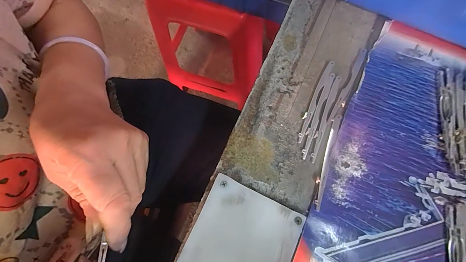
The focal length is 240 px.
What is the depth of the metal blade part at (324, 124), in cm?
25.6
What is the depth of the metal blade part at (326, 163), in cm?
24.4
